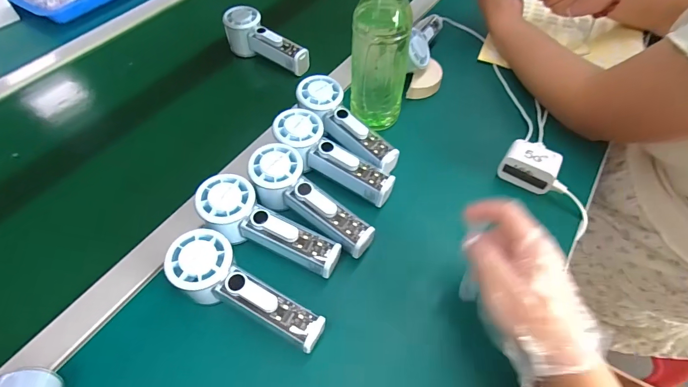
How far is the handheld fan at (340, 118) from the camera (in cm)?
45.9
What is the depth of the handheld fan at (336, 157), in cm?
42.9
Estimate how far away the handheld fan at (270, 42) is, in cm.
58.0
